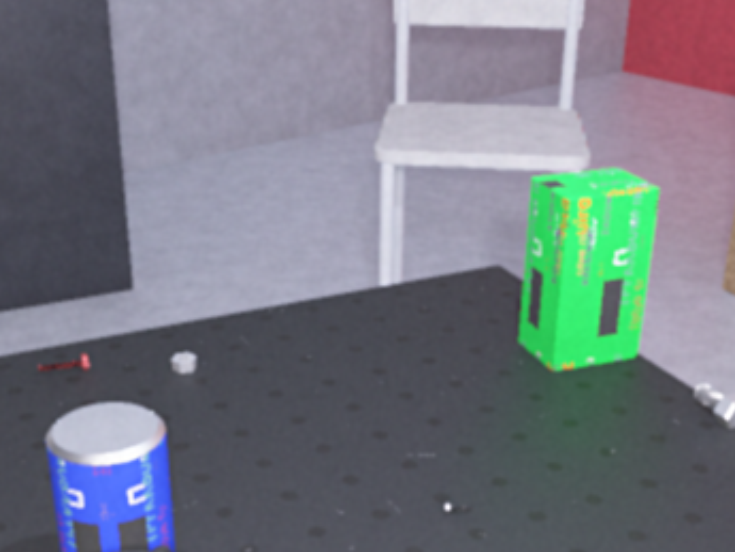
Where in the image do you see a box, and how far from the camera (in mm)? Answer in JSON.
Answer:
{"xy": [586, 267], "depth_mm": 999}

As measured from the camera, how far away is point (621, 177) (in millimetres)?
1023

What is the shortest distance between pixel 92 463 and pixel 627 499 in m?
0.399

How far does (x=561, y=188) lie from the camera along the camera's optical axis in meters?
0.993

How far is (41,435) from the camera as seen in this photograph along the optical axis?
91.3 centimetres

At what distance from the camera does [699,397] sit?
96.2cm

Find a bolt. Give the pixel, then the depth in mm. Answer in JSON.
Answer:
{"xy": [725, 406], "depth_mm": 931}

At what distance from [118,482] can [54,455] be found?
43mm

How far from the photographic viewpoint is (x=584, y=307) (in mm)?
1014

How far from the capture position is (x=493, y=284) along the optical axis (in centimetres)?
121.9

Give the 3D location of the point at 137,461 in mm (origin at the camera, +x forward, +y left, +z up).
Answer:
(687, 142, -114)

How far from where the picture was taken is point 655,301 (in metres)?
2.757

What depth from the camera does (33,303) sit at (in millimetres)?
2680

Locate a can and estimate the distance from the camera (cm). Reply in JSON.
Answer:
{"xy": [109, 482], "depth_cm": 68.3}

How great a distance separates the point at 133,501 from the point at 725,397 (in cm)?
50.8

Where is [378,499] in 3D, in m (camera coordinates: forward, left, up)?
(0.831, -0.008, -0.167)
